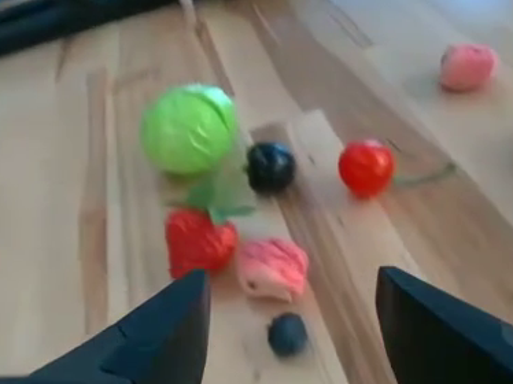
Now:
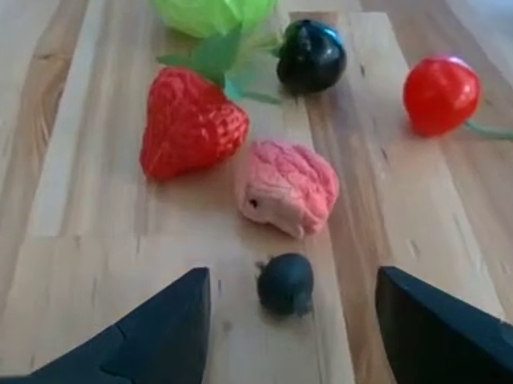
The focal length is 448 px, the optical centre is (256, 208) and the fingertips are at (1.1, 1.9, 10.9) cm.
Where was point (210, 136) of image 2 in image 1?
[212, 250]
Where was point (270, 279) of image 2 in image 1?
[275, 333]
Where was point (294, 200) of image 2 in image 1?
[276, 277]
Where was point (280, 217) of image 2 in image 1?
[271, 290]
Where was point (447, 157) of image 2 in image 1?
[385, 207]
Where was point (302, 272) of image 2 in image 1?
[296, 324]
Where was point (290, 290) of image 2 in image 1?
[290, 337]
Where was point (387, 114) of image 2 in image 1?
[336, 188]
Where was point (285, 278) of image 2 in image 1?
[285, 331]
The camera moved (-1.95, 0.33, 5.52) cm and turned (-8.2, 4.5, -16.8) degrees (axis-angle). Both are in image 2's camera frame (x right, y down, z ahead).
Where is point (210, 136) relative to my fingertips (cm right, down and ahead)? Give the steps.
Match in image 1: (212, 250)
Lens distortion: small
Corrected for the turn = (212, 250) rotated by (8.2, -4.5, 16.8) degrees = (176, 167)
Disparity in x = 176 - 210 = -34 px
Pixels from centre = 176 - 256 = -80 px
Depth = (focal length * move right - pixels from centre * move ahead) / disparity = (448 * (-1.95) - (-80) * 5.52) / (-34) = (-873.6 - (-441.6)) / (-34) = -432 / (-34) = 12.7 cm
Right of the camera = (x - centre x) * depth / focal length = (210 - 256) * 12.7 / 448 = -1.3 cm
Down from the camera = (y - centre y) * depth / focal length = (136 - 208) * 12.7 / 448 = -2.0 cm
Offset = (right, down, depth) - fingertips = (-1.3, -2.0, 12.7) - (1.1, 1.9, 10.9) = (-2.4, -3.9, 1.8) cm
Between the fingers? no
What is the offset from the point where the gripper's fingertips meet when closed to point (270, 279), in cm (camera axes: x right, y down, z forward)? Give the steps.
Match in image 1: (275, 333)
Lens distortion: small
Corrected for the turn = (275, 333) rotated by (8.2, -4.5, 16.8) degrees = (213, 262)
Disparity in x = 213 - 270 = -57 px
Pixels from centre = 213 - 256 = -43 px
Depth = (focal length * move right - pixels from centre * move ahead) / disparity = (448 * (-1.95) - (-43) * 5.52) / (-57) = (-873.6 - (-237.36)) / (-57) = -636.24 / (-57) = 11.2 cm
Right of the camera = (x - centre x) * depth / focal length = (270 - 256) * 11.2 / 448 = 0.3 cm
Down from the camera = (y - centre y) * depth / focal length = (279 - 208) * 11.2 / 448 = 1.8 cm
Offset = (right, down, depth) - fingertips = (0.3, 1.8, 11.2) - (1.1, 1.9, 10.9) = (-0.8, -0.1, 0.3) cm
Between the fingers? yes
